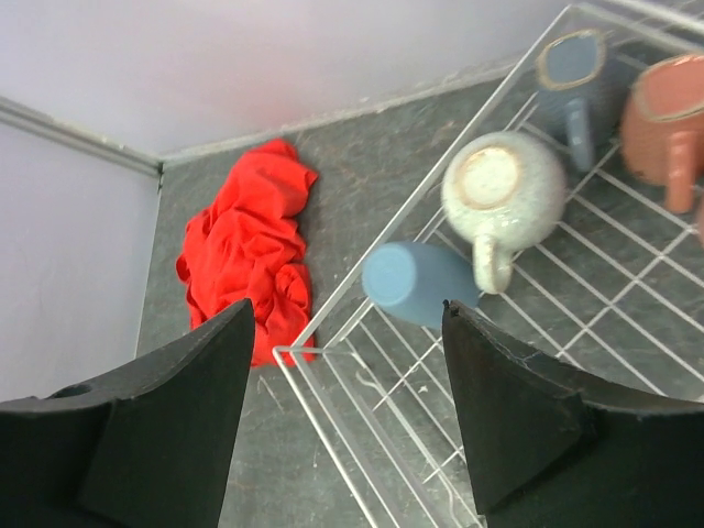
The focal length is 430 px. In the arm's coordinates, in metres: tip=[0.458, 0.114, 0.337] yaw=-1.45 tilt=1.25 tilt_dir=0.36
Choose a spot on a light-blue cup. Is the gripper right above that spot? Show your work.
Light-blue cup: pixel (409, 277)
Where the gripper would land: (543, 360)
Error right in the image ≈ -0.059 m
Error up in the image ≈ 0.058 m
Image right, in the arm's axes = (cos(yaw), sin(yaw)) = (cos(-1.45), sin(-1.45)) = (0.121, -0.993)
Image up, in the arm's axes = (-sin(yaw), cos(yaw)) = (0.993, 0.121)
Move = error right × image right + error up × image up = -0.059 × (0.121, -0.993) + 0.058 × (0.993, 0.121) = (0.050, 0.066) m
Goal = tip + move = (0.458, 0.114) + (0.050, 0.066) = (0.508, 0.180) m
Length of the move = √(0.050² + 0.066²) = 0.083 m
Lined up (within 0.02 m)? 0.083 ≥ 0.02, so no
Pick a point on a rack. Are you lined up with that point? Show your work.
Rack: pixel (605, 296)
Where the gripper would land: (543, 360)
Error right in the image ≈ 0.060 m
Error up in the image ≈ 0.054 m
Image right, in the arm's axes = (cos(yaw), sin(yaw)) = (cos(-1.45), sin(-1.45)) = (0.121, -0.993)
Image up, in the arm's axes = (-sin(yaw), cos(yaw)) = (0.993, 0.121)
Move = error right × image right + error up × image up = 0.060 × (0.121, -0.993) + 0.054 × (0.993, 0.121) = (0.061, -0.053) m
Goal = tip + move = (0.458, 0.114) + (0.061, -0.053) = (0.519, 0.061) m
Length of the move = √(0.061² + (-0.053)²) = 0.081 m
Lined up (within 0.02 m)? 0.081 ≥ 0.02, so no
